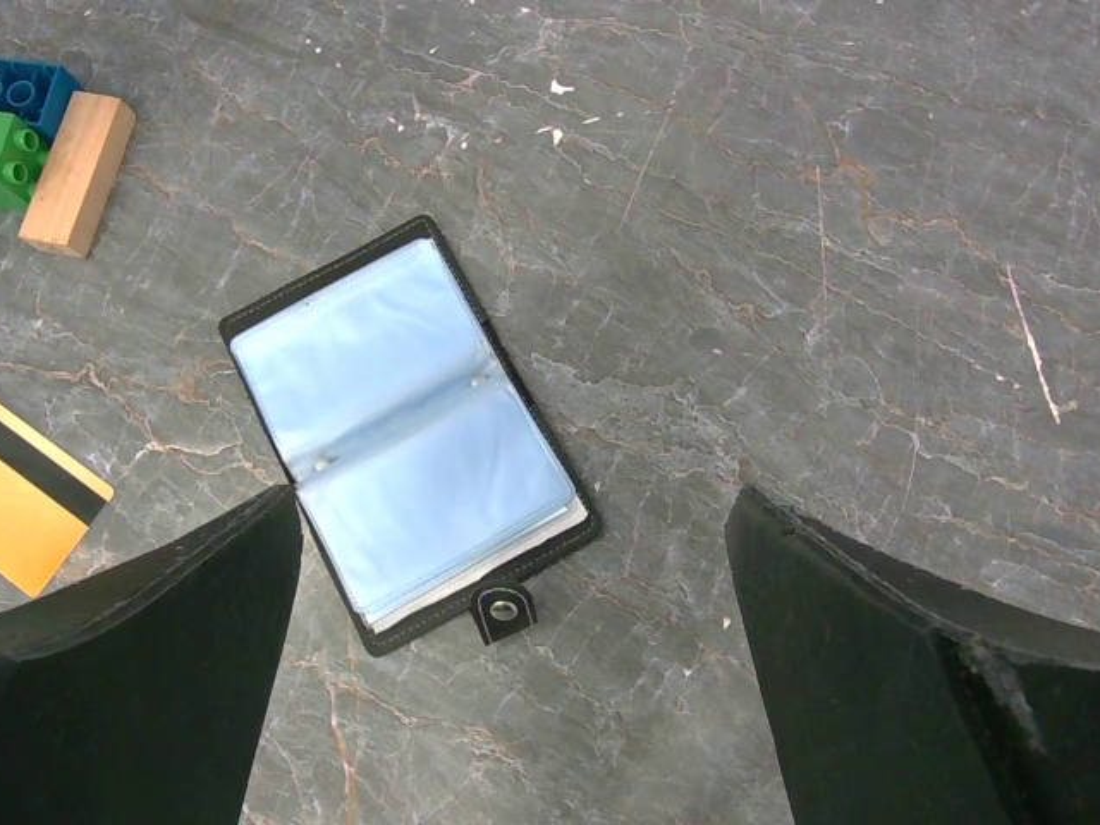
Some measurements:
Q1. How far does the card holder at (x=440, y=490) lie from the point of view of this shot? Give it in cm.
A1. 29.5 centimeters

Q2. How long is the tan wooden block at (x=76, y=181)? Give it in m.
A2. 0.077 meters

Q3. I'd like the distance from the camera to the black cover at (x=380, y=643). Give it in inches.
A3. 11.3 inches

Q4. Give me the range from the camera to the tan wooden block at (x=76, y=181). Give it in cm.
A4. 32.9 centimeters

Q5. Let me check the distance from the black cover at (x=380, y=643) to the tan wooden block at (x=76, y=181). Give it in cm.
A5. 24.5 centimeters

